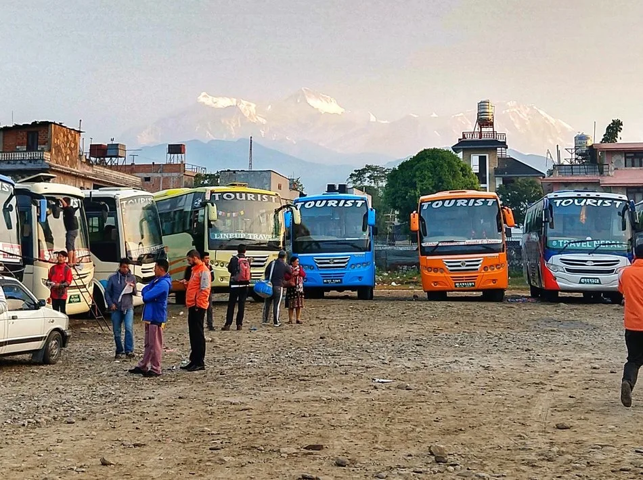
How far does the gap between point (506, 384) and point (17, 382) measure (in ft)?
21.6

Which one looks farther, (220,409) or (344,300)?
(344,300)

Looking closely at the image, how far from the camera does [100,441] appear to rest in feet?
25.7

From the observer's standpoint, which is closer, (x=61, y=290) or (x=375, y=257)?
(x=61, y=290)

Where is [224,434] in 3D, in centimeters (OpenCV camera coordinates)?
(-92, 184, 797)

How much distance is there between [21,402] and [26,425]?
1.45 metres

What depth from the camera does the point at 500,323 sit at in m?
18.9

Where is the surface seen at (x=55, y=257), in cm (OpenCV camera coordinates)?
(-548, 36, 1742)

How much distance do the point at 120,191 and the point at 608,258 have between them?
43.5 feet

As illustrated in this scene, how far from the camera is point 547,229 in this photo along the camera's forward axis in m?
24.2

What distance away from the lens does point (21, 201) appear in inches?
680

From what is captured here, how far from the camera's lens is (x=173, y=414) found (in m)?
9.05

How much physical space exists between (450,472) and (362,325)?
39.3ft

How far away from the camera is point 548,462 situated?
22.4 ft

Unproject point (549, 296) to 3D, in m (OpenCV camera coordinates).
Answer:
(7.01, 1.73, 25.95)

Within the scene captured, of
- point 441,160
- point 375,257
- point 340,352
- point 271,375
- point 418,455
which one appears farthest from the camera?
point 441,160

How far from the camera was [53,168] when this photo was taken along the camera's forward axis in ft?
165

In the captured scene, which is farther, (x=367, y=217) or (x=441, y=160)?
(x=441, y=160)

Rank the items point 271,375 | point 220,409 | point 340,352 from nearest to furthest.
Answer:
point 220,409 < point 271,375 < point 340,352

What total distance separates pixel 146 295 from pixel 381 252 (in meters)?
36.4

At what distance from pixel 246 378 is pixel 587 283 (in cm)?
1450

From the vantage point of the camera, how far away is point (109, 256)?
20297mm

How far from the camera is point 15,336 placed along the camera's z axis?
485 inches
